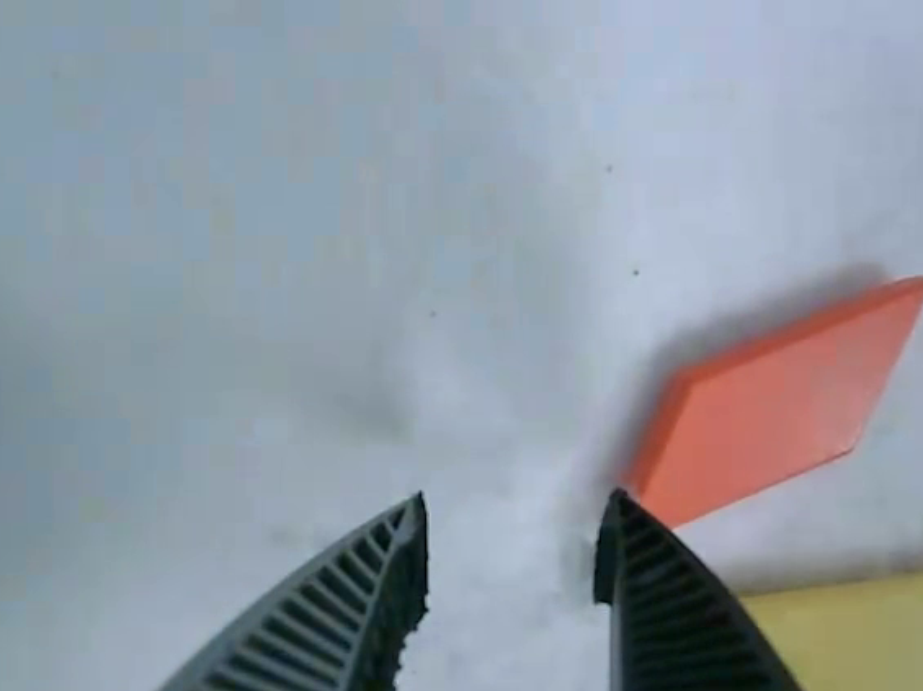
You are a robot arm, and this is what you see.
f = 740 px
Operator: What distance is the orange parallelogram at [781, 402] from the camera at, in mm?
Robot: It's 134 mm away.
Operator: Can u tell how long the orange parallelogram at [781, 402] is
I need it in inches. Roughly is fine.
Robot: Maybe 2 in.
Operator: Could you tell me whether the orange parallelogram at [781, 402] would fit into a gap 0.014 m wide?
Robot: No.
